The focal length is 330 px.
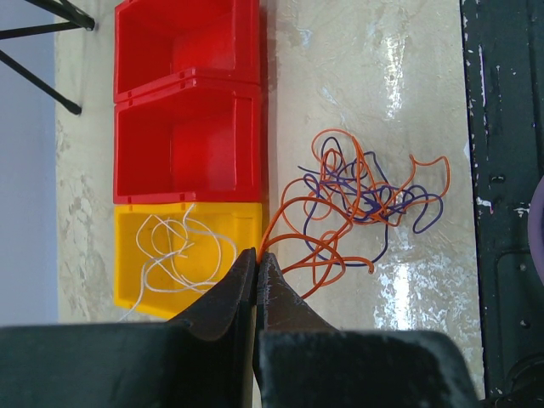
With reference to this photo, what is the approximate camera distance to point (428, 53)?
27.7 cm

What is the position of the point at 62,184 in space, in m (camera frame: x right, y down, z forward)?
(-0.411, -0.043, 0.627)

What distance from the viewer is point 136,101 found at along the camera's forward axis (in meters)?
0.37

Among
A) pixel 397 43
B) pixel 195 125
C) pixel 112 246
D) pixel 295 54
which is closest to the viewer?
pixel 397 43

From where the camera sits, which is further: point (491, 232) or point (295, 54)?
point (295, 54)

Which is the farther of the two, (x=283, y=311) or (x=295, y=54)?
(x=295, y=54)

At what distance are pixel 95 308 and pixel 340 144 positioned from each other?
1.632 feet

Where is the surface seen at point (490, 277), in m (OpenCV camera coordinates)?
(0.162, 0.054, 0.249)

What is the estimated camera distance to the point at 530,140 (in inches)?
9.29

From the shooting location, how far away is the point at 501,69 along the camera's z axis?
0.807 feet

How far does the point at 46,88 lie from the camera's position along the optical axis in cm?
53.7

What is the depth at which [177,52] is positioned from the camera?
44.8 centimetres

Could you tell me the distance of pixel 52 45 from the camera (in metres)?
0.67

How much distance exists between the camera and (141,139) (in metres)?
0.41

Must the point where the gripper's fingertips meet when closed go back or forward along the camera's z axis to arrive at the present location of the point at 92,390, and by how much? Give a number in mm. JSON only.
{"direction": "back", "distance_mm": 113}

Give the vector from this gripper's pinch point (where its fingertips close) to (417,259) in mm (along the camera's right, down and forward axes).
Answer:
(127, 21, 132)

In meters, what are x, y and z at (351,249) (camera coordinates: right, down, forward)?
(0.070, 0.040, 0.313)

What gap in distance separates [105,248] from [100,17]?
394 mm

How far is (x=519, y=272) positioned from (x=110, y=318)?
55.0cm

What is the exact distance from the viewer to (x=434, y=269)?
0.27 m

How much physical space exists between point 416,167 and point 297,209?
0.12 m

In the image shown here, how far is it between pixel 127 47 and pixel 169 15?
0.213ft

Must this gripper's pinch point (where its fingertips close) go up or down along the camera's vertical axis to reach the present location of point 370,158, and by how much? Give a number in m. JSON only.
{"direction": "up", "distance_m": 0.069}

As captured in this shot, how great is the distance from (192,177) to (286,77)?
172 mm

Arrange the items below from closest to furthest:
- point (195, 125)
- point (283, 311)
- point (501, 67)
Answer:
point (283, 311)
point (501, 67)
point (195, 125)

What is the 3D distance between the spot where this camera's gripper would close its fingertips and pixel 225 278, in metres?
0.04
